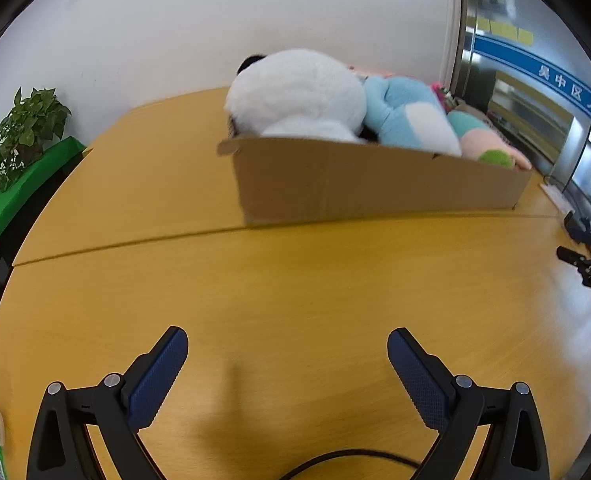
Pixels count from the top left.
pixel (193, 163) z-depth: 323 mm.
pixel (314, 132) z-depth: 228 mm.
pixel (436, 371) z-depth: 67 mm.
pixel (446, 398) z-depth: 54 mm.
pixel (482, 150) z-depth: 253 mm.
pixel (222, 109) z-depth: 511 mm.
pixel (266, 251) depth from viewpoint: 212 mm.
